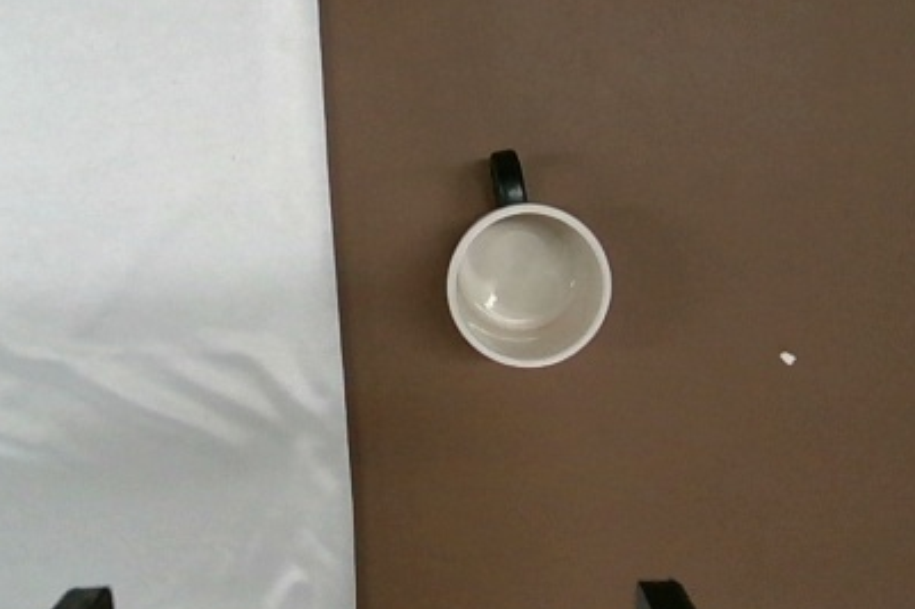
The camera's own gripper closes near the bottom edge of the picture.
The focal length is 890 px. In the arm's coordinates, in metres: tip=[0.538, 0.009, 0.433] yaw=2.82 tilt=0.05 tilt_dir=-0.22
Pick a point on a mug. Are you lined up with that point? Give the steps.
Mug: at (530, 283)
Going straight down, the gripper lands at: (442, 295)
Error right in the image ≈ 0.059 m
Error up in the image ≈ 0.002 m
Image right, in the arm's axes = (cos(yaw), sin(yaw)) = (cos(2.82), sin(2.82)) = (-0.949, 0.316)
Image up, in the arm's axes = (-sin(yaw), cos(yaw)) = (-0.316, -0.949)
Move = error right × image right + error up × image up = 0.059 × (-0.949, 0.316) + 0.002 × (-0.316, -0.949) = (-0.057, 0.017) m
New position = tip + move = (0.538, 0.009) + (-0.057, 0.017) = (0.481, 0.026) m
Distance to move = √((-0.057)² + 0.017²) = 0.059 m
Lined up (within 0.02 m)? 0.059 ≥ 0.02, so no
